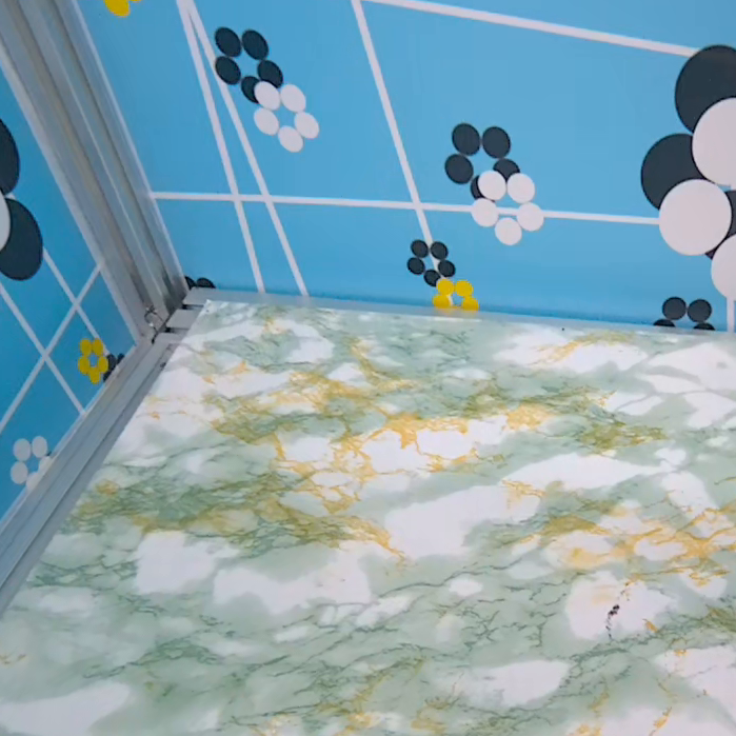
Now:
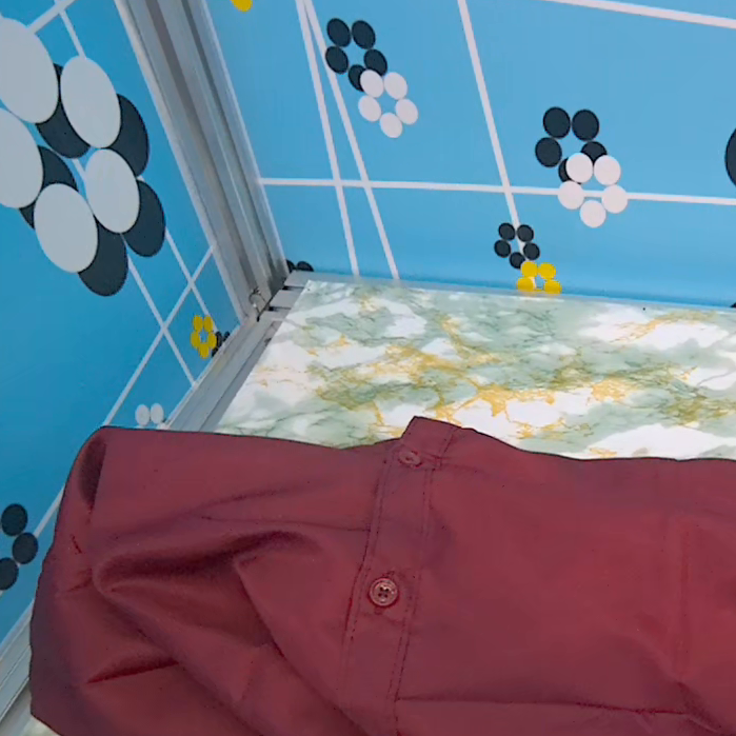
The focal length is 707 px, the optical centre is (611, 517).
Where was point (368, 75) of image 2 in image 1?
[262, 87]
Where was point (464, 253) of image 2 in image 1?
[377, 269]
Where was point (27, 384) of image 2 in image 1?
out of view
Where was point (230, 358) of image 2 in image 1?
[122, 384]
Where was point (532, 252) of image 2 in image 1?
[447, 269]
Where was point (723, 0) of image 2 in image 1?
[632, 19]
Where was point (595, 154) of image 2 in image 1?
[507, 171]
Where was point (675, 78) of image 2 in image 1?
[586, 97]
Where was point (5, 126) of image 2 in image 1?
out of view
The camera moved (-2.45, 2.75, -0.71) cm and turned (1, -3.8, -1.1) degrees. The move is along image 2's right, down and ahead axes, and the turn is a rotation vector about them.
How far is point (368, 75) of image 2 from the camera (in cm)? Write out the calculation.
In image 1: (262, 87)
Lens distortion: small, but non-square pixels can throw off triangulation
Depth by eye ≈ 51.1 cm
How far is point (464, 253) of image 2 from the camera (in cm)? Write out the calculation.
In image 1: (377, 269)
Lens distortion: small, but non-square pixels can throw off triangulation
Depth by eye ≈ 59.5 cm
